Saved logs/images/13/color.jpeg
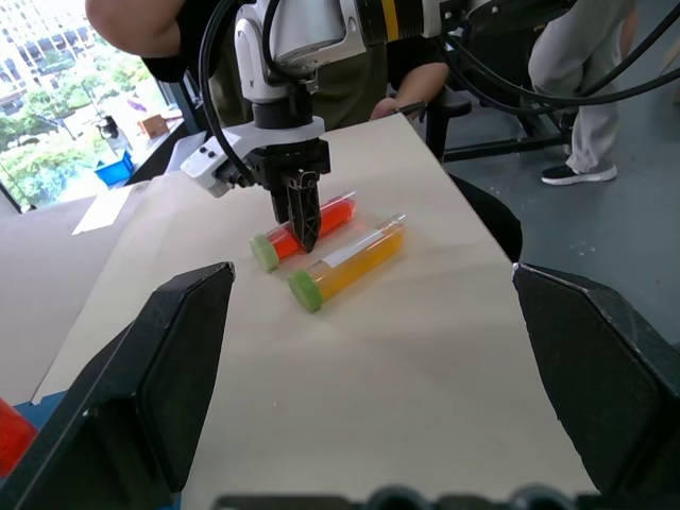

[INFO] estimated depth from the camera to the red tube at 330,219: 43.0 cm
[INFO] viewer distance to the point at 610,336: 6.8 cm
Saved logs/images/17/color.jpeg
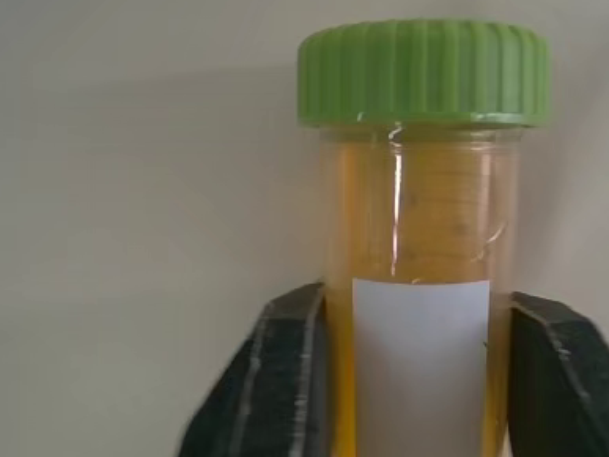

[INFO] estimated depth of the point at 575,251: 11.0 cm
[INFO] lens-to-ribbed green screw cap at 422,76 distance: 7.4 cm
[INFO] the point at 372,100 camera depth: 7.6 cm
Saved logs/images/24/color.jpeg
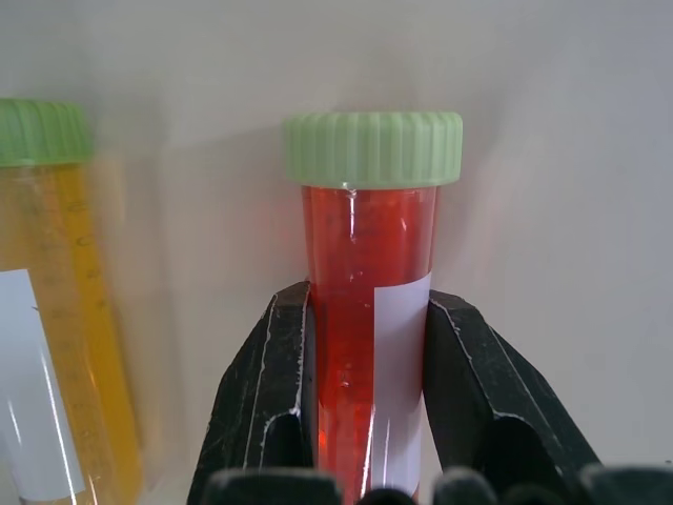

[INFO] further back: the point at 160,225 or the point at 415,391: The point at 160,225
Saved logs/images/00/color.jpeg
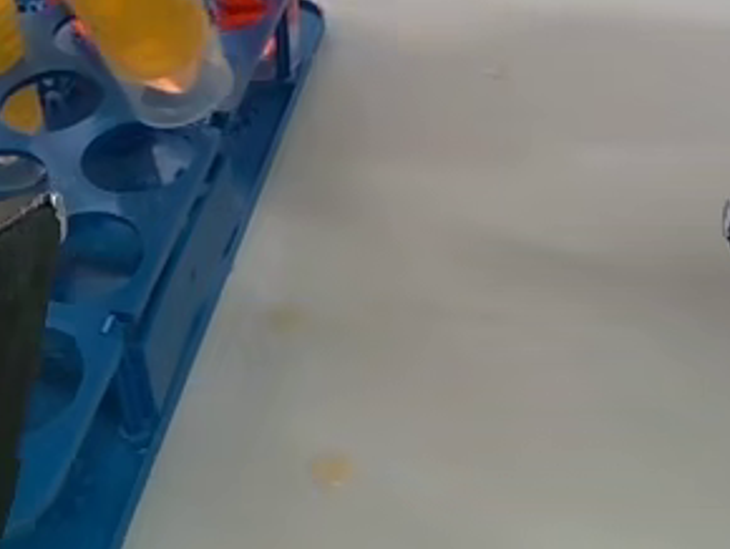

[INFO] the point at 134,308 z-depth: 21.4 cm
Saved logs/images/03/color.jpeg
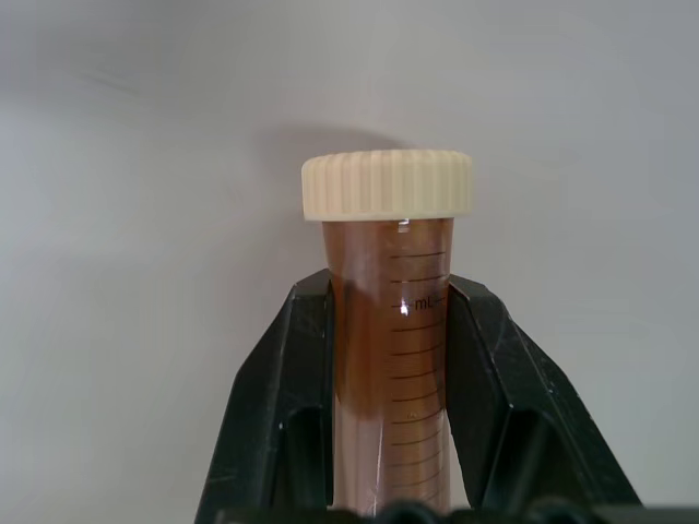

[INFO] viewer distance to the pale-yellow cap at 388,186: 7.9 cm
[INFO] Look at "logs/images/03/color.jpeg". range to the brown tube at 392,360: 8.4 cm
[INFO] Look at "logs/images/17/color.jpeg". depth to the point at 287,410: 6.6 cm
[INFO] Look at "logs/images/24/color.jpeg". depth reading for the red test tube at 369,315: 8.0 cm
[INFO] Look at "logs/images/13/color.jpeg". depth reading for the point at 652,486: 6.2 cm
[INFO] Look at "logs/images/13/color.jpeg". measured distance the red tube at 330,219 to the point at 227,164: 12.1 cm
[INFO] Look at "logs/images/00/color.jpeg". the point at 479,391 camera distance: 25.7 cm
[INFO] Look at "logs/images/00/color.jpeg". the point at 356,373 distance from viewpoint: 26.3 cm
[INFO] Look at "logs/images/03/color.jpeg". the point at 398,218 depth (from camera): 8.0 cm
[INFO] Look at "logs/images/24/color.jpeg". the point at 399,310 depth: 8.1 cm
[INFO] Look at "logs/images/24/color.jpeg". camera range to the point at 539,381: 6.5 cm
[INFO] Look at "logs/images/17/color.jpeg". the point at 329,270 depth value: 9.1 cm
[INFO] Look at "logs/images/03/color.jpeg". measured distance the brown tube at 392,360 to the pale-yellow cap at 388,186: 3.4 cm
